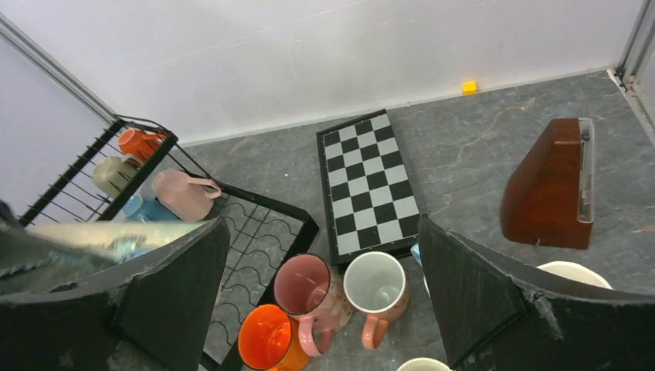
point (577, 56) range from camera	24.4in
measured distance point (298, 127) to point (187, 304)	29.5in
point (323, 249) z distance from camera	24.0in
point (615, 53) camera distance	23.8in
